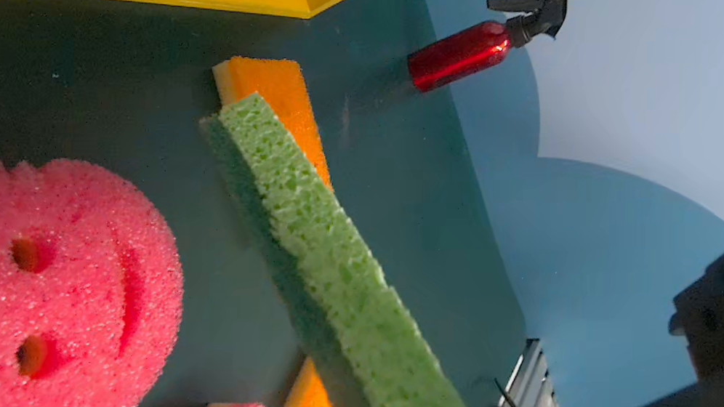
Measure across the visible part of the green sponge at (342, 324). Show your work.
Actual size ≈ 2.4 cm
Edges: (301, 345), (398, 297)
Size in pixels = √((398 − 301)² + (345 − 297)²) = 108 px
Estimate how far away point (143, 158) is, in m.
0.26
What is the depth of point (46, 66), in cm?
23.1
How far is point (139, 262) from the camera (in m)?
0.21
